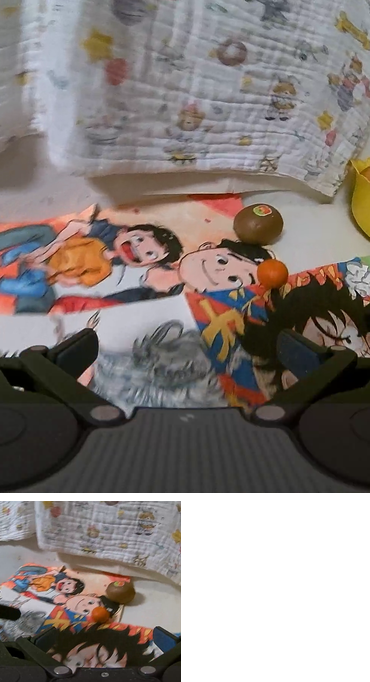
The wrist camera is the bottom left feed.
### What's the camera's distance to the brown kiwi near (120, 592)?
30.5cm.

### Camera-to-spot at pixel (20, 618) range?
28.8cm.

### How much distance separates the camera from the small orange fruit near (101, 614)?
27.1cm.

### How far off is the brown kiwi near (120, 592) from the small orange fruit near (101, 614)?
6.8cm.

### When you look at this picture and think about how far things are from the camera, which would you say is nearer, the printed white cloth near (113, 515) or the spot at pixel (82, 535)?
The printed white cloth near (113, 515).

